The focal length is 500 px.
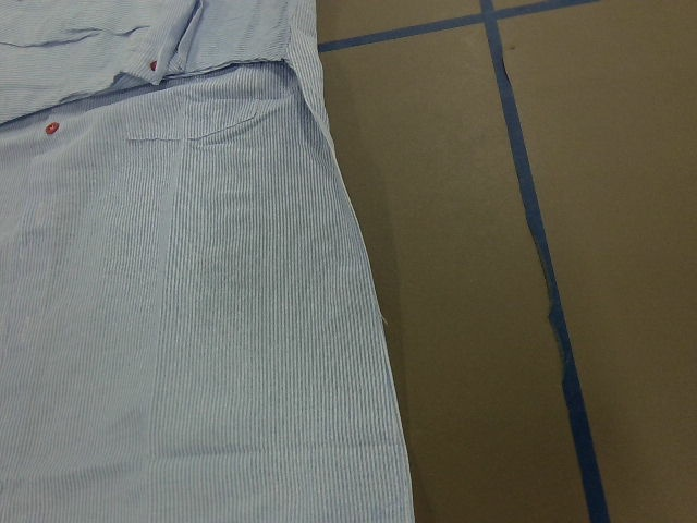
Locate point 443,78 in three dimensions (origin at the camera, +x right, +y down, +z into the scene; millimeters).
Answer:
(74, -142, 396)

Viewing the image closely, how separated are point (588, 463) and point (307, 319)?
0.18m

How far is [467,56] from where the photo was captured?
40.0 centimetres

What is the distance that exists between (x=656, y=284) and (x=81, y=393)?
38.0cm

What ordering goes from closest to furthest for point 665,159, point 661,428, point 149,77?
point 661,428, point 665,159, point 149,77

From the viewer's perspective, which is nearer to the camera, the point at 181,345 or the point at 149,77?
the point at 181,345

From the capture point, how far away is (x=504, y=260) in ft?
1.09

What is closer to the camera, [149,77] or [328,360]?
[328,360]

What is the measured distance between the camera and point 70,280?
0.38m

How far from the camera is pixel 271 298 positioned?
347mm

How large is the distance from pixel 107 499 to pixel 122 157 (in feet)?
0.85

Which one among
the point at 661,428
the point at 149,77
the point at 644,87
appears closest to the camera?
the point at 661,428

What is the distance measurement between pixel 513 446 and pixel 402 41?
0.32 meters

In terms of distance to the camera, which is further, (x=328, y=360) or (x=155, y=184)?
(x=155, y=184)

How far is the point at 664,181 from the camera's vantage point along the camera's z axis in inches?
13.10

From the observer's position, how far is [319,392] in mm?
316

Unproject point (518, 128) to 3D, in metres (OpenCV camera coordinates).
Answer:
(0.123, -0.096, 0.368)

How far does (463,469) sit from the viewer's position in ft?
0.94

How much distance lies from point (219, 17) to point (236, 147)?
150 mm

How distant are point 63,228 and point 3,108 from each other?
154 millimetres

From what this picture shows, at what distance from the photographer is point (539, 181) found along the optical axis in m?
0.35

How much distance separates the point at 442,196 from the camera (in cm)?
35.7

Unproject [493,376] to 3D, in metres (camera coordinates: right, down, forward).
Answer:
(0.087, 0.070, 0.304)
